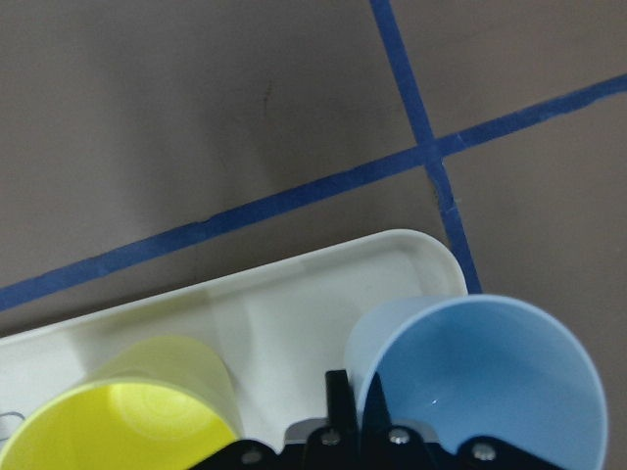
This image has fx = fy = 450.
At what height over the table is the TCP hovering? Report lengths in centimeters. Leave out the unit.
7
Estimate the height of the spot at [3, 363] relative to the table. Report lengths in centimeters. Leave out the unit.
0
